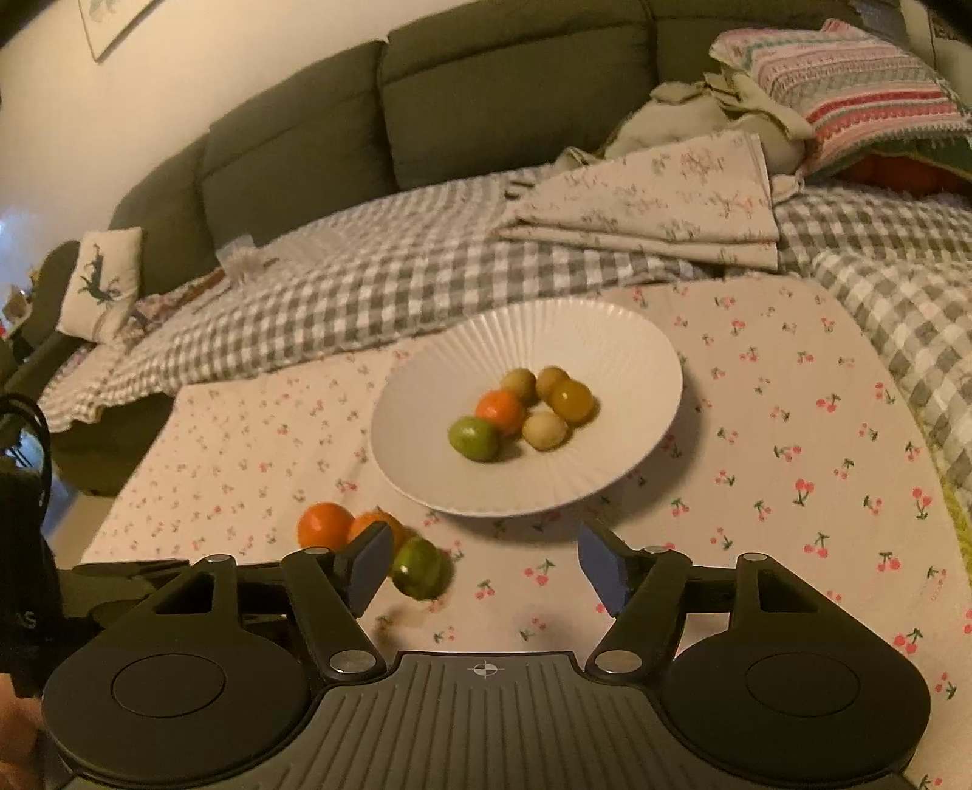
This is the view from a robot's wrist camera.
Query: At a 0.074 metres opening, is the green fruit at (x=474, y=437) too wide for the gripper fingers?
Result: Nope
Query: What camera-frame translation would place the green fruit at (x=474, y=437) exactly where the white ribbed plate at (x=612, y=349) is (left/right, up/down, forward/back)? In m, please.
Result: Right: 0.100 metres, up: 0.062 metres and forward: 0.035 metres
